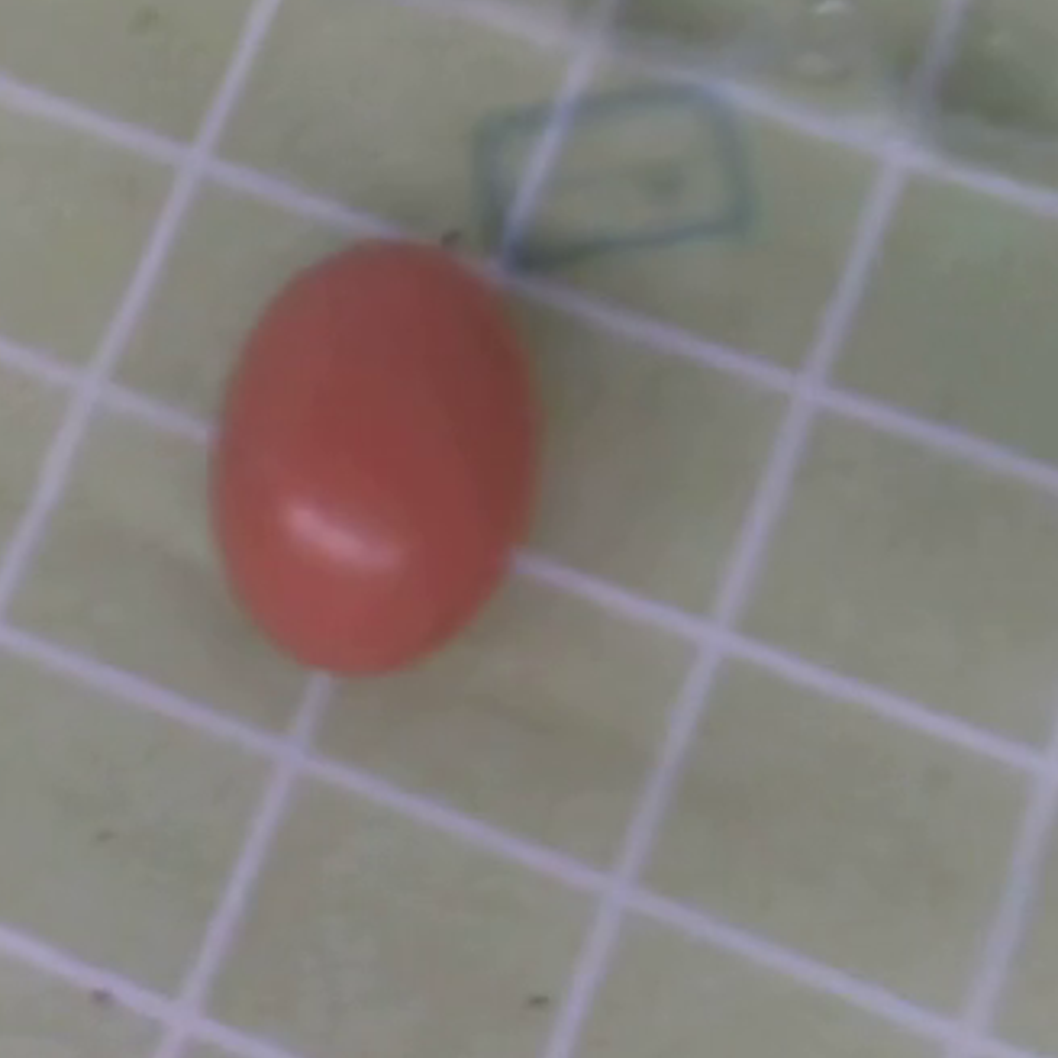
The egg @ column 372, row 449 — how wide is it in reality? [cm] No need to be exact. 4 centimetres.
Depth of the egg @ column 372, row 449 from the viewer? [cm] No need to be exact. 24 centimetres.
